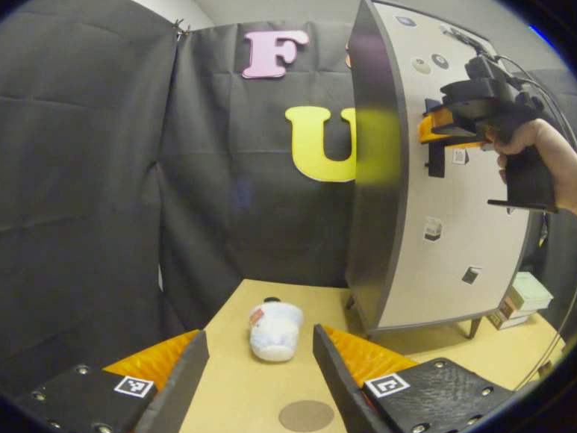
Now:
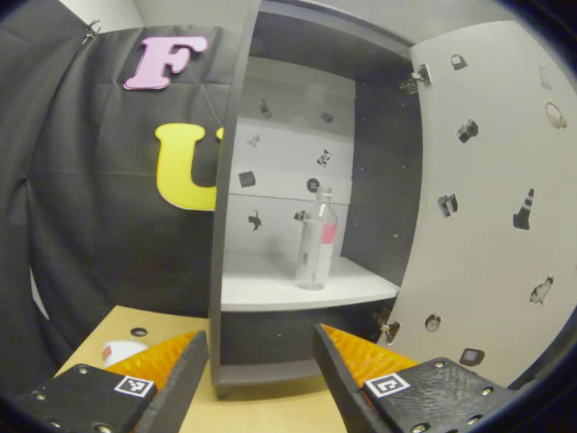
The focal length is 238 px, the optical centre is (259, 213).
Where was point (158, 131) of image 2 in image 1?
[288, 113]
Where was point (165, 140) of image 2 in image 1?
[295, 121]
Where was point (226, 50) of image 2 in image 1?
[326, 42]
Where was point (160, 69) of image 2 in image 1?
[273, 59]
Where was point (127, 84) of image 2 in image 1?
[245, 74]
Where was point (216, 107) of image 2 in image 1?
[335, 92]
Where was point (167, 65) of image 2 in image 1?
[278, 56]
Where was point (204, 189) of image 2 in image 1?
[339, 163]
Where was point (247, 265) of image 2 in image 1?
hidden
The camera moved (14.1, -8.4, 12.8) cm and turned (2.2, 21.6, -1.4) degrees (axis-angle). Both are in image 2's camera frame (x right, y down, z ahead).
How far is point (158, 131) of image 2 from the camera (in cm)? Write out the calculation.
In image 1: (288, 113)
Lens distortion: too large to triangulate
Estimated depth ≈ 70.8 cm
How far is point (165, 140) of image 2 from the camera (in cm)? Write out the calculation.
In image 1: (295, 121)
Lens distortion: too large to triangulate
Estimated depth ≈ 72.1 cm
